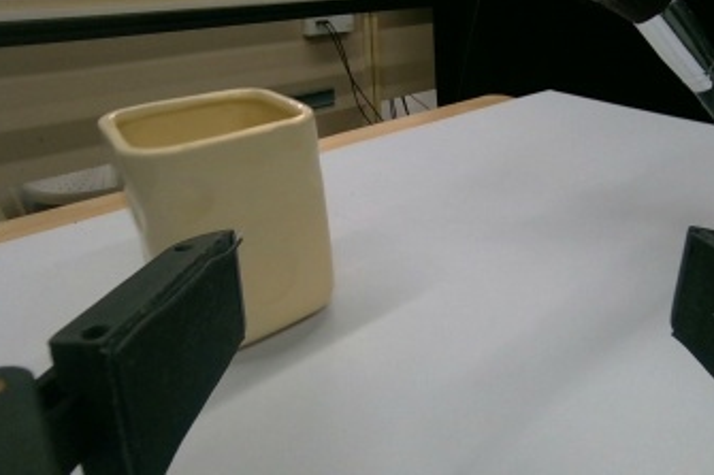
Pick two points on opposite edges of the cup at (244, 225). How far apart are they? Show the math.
Physical size ≈ 12.9 cm
Endpoints: (197, 96), (283, 328)
Size in the image = sqrt((283 - 197)^2 + (328 - 96)^2) = 247 px
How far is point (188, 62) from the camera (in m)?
1.306
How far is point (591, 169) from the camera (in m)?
0.424
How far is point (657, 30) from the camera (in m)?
0.215
